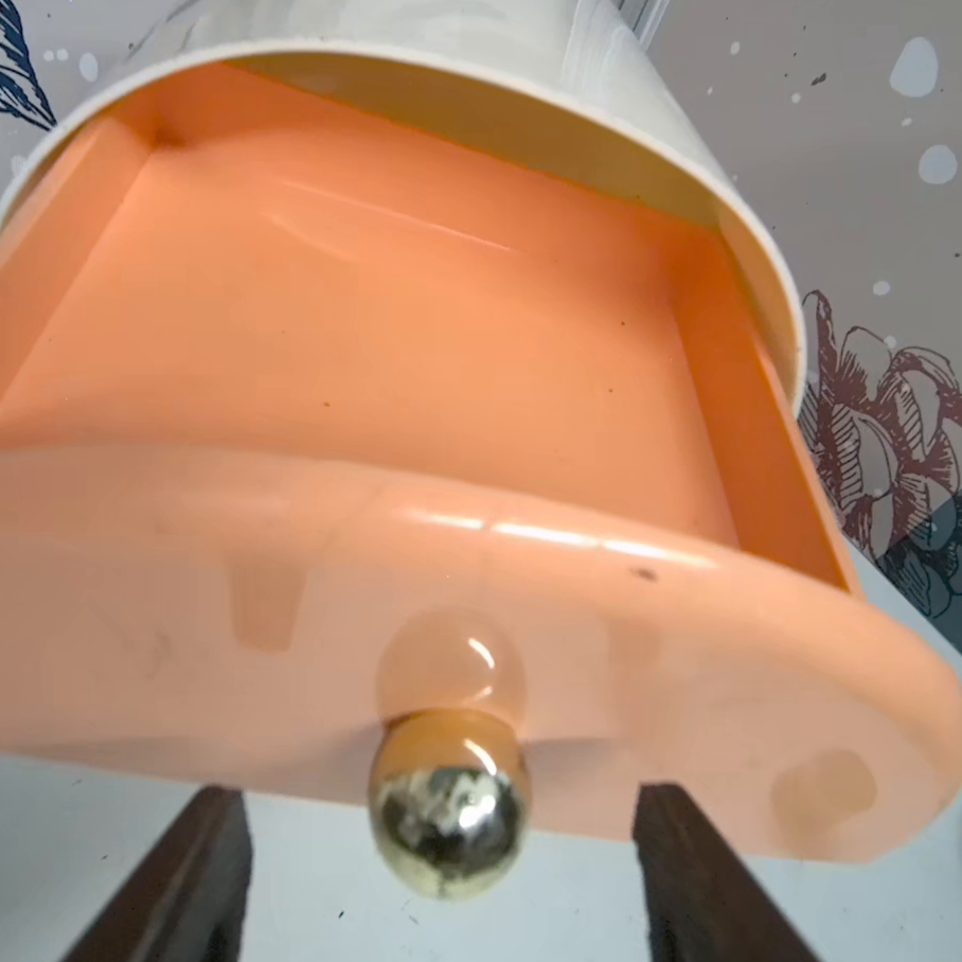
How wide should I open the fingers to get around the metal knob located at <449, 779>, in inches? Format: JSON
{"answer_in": 0.9}
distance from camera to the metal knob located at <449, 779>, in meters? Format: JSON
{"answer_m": 0.094}
